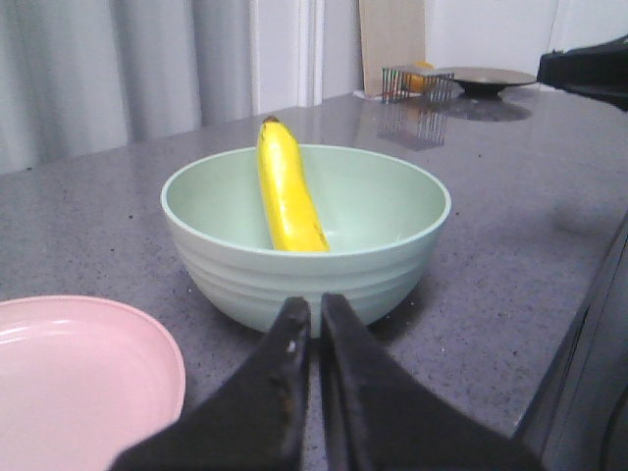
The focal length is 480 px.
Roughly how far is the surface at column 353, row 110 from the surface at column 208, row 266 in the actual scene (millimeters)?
It's about 790 mm.
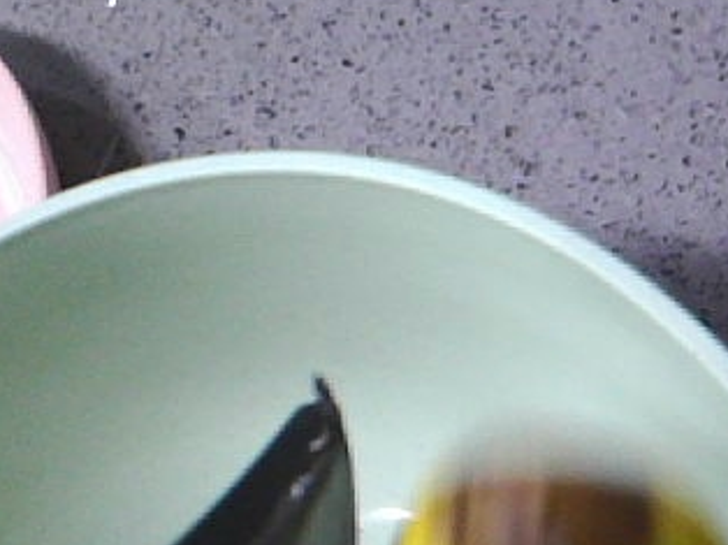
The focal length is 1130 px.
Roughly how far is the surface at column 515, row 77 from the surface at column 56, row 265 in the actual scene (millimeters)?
It's about 126 mm.
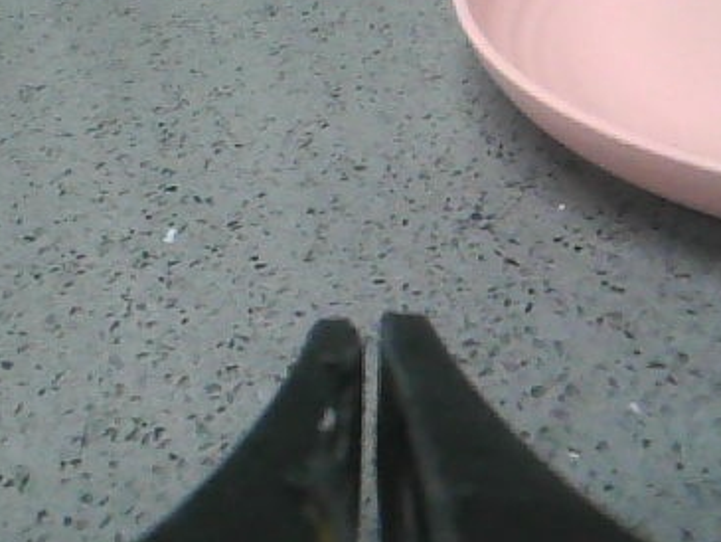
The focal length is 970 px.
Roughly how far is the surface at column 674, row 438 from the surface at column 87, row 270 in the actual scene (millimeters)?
It's about 125 mm.
